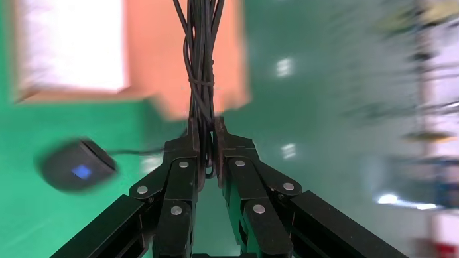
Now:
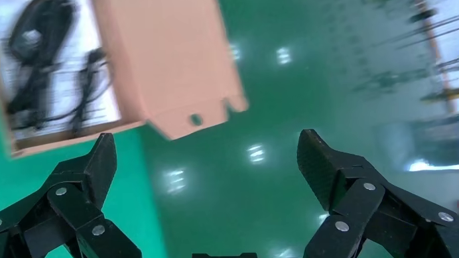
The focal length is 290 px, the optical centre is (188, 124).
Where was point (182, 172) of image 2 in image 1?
hidden
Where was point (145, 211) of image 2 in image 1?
hidden
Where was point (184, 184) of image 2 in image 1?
hidden
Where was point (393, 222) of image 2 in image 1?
on the gripper
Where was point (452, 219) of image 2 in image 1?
on the gripper
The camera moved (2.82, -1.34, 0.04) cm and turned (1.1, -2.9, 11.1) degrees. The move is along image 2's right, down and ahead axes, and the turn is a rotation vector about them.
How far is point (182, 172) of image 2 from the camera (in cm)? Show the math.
In image 1: hidden, so can't triangulate
Estimated depth ≈ 57.5 cm
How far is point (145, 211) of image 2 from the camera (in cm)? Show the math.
In image 1: hidden, so can't triangulate
Estimated depth ≈ 49.7 cm
